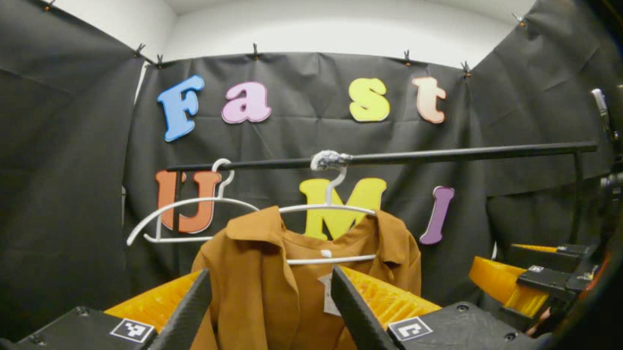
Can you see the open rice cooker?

No.

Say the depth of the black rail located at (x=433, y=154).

The black rail located at (x=433, y=154) sits about 278 mm away.

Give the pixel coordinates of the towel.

This photo doesn't show any towel.

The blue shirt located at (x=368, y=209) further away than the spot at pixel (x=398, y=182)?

The camera can't see the blue shirt from here.

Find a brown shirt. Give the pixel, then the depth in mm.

(x=290, y=305), 277 mm

